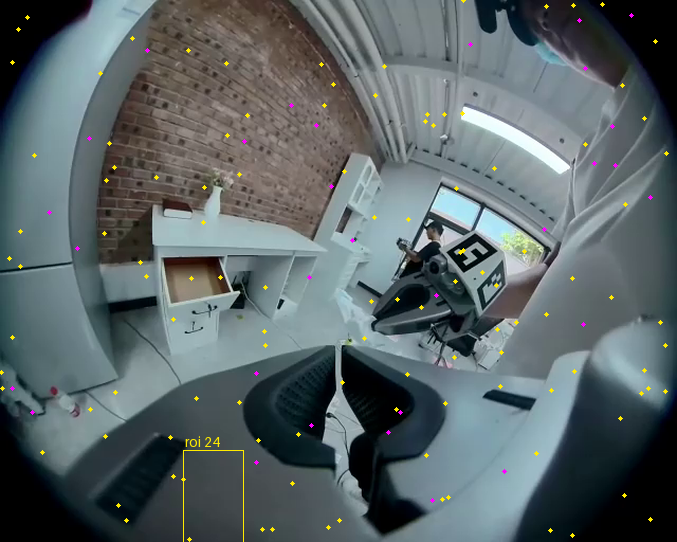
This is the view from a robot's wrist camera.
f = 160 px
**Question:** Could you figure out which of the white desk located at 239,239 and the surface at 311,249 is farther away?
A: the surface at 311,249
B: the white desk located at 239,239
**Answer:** A

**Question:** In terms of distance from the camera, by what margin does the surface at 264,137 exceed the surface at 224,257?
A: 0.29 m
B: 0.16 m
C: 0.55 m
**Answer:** A

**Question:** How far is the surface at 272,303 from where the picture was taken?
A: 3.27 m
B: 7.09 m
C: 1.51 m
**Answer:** C

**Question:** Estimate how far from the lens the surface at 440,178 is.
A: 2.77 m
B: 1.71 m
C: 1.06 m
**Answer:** A

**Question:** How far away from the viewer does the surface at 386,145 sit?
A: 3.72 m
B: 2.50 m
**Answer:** B

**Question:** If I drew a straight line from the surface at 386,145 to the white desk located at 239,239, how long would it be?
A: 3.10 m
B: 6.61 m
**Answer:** A

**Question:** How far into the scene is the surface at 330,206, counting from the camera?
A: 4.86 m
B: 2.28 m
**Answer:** B

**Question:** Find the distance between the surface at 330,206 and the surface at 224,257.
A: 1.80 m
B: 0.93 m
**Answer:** A

